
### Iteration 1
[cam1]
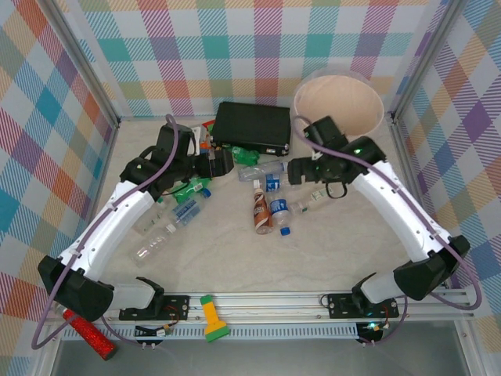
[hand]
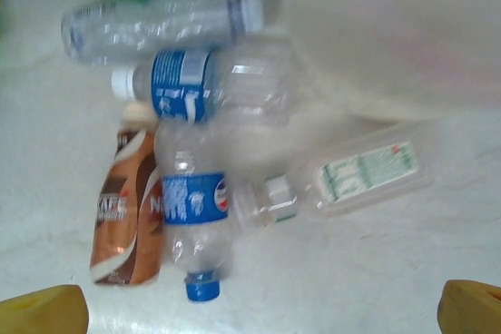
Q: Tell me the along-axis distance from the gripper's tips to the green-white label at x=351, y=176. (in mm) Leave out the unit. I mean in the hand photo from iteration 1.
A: 182

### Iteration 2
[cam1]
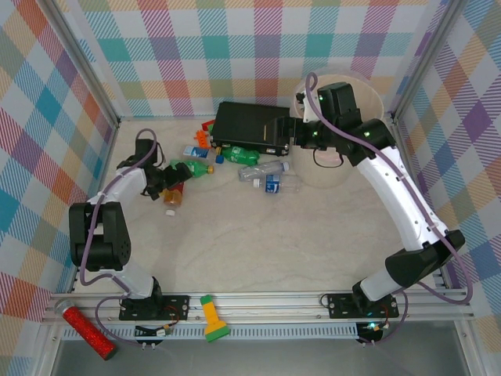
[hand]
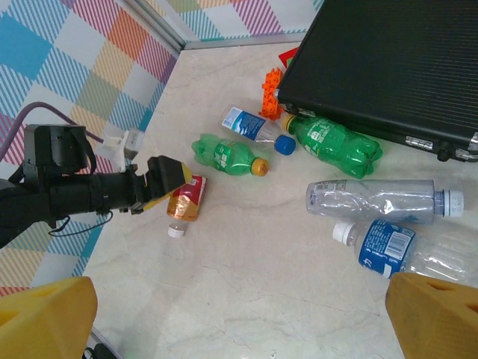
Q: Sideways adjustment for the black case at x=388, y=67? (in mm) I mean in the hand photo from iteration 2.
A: right by 206

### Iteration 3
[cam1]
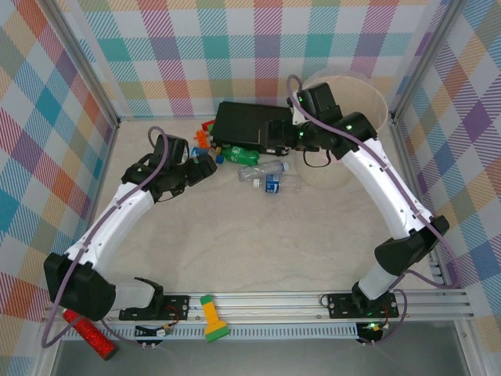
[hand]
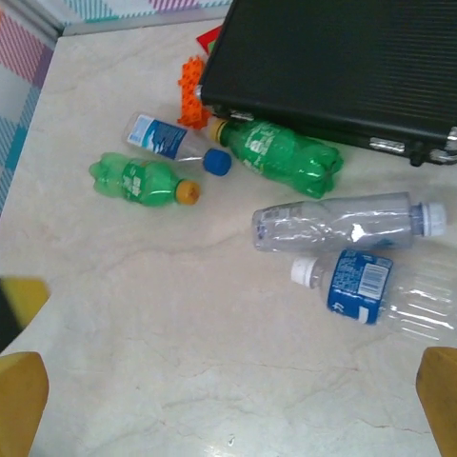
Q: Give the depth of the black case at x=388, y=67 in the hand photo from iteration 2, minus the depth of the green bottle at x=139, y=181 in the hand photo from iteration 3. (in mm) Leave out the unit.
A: -68
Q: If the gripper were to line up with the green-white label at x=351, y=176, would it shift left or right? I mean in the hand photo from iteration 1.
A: right
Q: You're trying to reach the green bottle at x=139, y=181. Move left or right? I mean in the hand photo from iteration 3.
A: left
